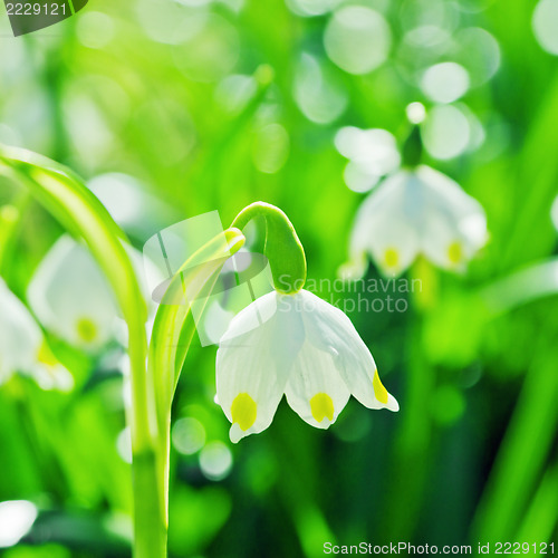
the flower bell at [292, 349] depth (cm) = 15.7
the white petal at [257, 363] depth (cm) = 15.7
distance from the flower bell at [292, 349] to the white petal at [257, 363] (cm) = 0.5
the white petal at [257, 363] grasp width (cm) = 1.0
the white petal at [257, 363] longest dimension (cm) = 2.1
